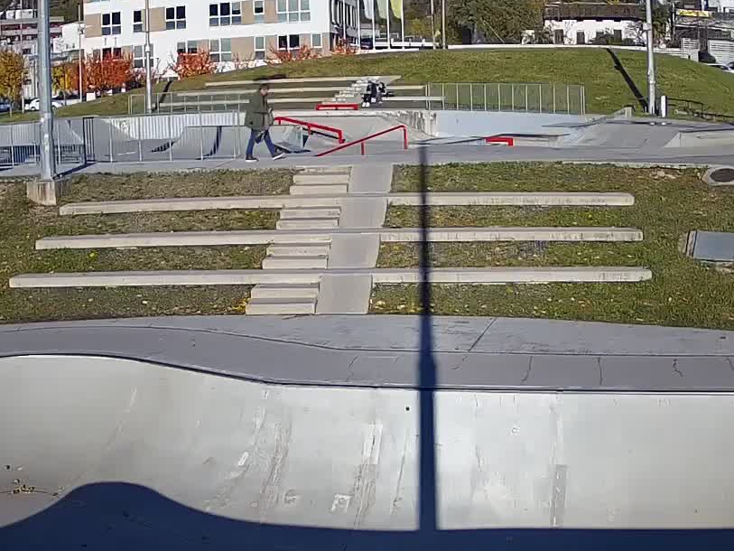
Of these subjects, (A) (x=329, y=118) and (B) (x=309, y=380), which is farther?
(A) (x=329, y=118)

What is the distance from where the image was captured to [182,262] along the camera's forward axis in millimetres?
21623

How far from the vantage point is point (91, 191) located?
2563 cm

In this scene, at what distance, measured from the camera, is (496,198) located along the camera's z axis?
23260mm

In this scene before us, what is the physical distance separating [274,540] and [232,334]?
18.2ft

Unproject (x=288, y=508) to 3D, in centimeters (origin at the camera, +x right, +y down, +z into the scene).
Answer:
(-95, 281, 1342)

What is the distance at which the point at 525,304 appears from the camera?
19290 mm

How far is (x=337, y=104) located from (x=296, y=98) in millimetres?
4862

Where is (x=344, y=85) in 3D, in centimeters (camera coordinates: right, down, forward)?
(-103, -857, 5090)

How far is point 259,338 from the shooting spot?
17688 mm

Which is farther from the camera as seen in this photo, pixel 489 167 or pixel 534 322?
pixel 489 167

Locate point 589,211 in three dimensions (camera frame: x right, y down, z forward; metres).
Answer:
(4.49, -1.28, 22.76)

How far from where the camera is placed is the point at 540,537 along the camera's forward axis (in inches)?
505

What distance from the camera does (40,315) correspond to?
19894 millimetres

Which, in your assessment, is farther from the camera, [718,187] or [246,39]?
[246,39]

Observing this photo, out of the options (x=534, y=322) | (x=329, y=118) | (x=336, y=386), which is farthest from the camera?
(x=329, y=118)

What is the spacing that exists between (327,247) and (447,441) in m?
8.68

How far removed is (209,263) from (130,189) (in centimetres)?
491

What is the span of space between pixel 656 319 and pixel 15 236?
42.7 feet

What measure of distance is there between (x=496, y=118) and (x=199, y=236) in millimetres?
23022

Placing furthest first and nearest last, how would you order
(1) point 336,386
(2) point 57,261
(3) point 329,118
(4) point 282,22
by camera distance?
1. (4) point 282,22
2. (3) point 329,118
3. (2) point 57,261
4. (1) point 336,386

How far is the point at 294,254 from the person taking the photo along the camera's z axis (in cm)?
2162

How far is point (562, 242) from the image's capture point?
2149cm
